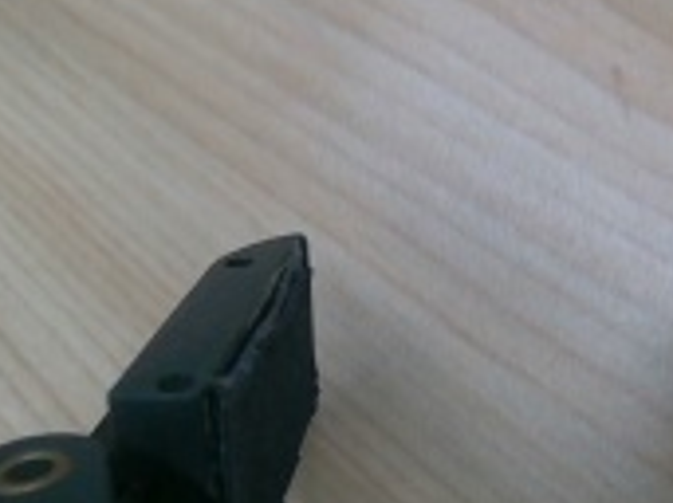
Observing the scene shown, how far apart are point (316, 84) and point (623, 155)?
0.155 feet

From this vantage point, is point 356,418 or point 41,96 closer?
point 356,418

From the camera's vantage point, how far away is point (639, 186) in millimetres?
119

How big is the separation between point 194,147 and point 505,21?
5.2cm

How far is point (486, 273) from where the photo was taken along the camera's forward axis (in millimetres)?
117

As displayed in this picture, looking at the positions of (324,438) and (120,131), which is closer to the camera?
(324,438)

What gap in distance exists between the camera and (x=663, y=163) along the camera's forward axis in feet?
0.395

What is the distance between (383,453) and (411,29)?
65mm

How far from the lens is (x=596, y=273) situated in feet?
0.377

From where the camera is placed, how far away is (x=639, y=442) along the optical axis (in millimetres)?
106

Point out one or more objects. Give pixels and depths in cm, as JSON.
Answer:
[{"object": "table", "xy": [671, 56], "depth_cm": 12.7}]

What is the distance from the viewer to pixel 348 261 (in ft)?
0.391

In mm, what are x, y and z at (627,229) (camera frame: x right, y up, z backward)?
(41, 3, -117)

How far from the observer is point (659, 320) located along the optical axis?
0.366ft

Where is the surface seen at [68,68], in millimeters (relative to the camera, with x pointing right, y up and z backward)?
(-39, 28, -136)

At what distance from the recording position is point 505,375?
4.37 inches
